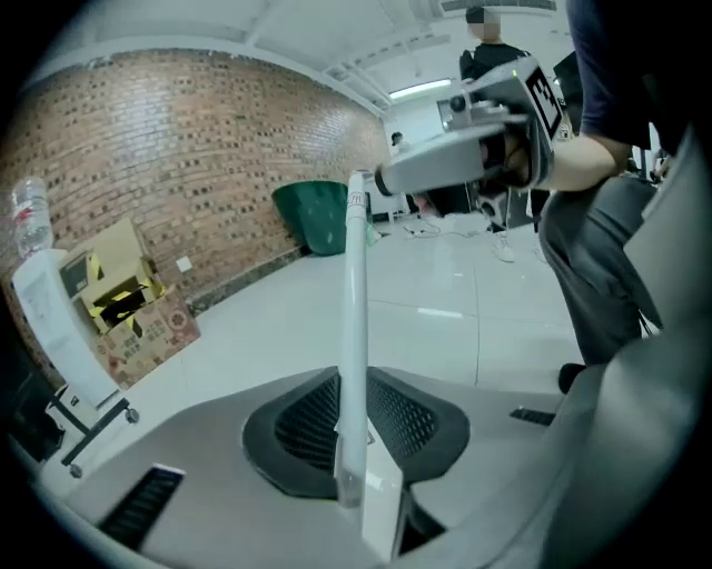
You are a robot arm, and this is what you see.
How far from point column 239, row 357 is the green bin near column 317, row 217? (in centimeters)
110
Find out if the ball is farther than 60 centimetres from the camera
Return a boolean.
Ball not found.
